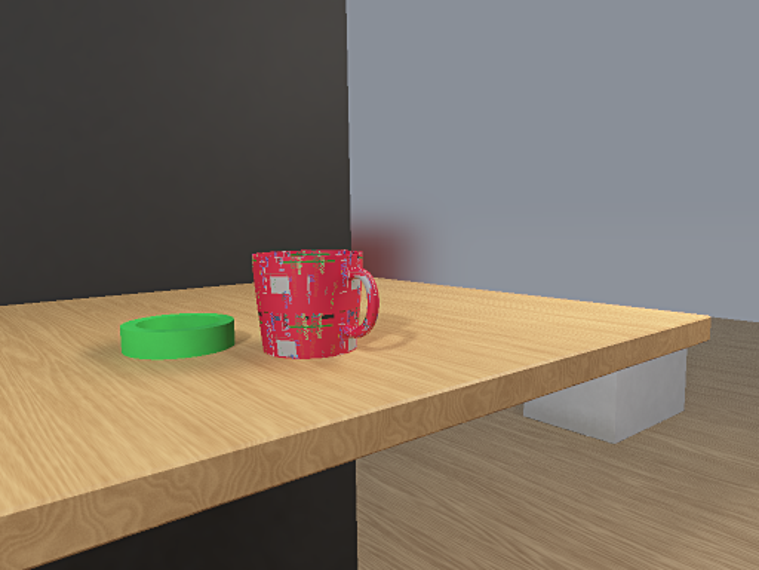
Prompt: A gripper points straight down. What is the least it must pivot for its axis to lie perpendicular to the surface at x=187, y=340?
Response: 90°

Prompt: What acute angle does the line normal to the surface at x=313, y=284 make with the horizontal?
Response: 4°

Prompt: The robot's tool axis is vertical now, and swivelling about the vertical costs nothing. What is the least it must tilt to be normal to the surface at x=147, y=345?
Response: 90°

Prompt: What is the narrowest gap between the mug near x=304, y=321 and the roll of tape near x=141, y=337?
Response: 30 mm

